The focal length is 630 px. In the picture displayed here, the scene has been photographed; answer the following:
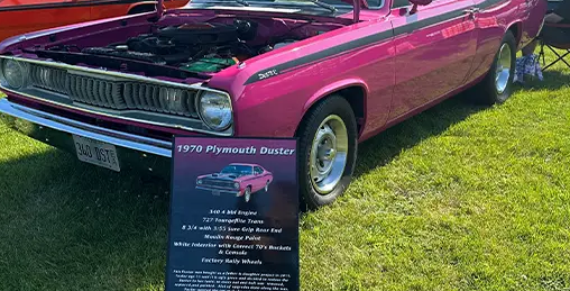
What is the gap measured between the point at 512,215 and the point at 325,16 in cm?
164

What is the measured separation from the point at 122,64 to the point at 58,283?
1140 mm

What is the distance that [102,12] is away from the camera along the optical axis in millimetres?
7530

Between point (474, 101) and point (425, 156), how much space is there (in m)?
1.52

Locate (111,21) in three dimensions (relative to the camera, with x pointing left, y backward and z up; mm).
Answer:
(1238, -4493, 882)

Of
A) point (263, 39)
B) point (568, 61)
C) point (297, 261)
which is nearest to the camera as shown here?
point (297, 261)

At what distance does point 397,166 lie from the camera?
4.40m

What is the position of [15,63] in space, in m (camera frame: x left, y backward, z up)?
(1.63, -3.79, 0.50)

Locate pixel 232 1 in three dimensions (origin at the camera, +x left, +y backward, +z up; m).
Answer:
(0.38, -4.63, 1.05)

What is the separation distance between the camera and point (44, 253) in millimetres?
3278

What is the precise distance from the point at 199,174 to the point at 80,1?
5.29m

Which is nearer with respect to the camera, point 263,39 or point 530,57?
point 263,39

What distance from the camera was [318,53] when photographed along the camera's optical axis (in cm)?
337

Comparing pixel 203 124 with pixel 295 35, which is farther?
pixel 295 35

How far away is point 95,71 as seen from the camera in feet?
10.6

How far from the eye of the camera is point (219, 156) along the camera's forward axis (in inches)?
108

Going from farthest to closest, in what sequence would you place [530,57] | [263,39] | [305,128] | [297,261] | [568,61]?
[568,61], [530,57], [263,39], [305,128], [297,261]

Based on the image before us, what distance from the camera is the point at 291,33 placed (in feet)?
13.1

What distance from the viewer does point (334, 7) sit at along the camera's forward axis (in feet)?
13.4

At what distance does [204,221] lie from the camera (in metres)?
2.75

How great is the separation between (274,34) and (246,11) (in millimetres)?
414

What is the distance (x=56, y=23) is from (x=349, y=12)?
441 cm

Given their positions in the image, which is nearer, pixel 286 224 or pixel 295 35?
pixel 286 224
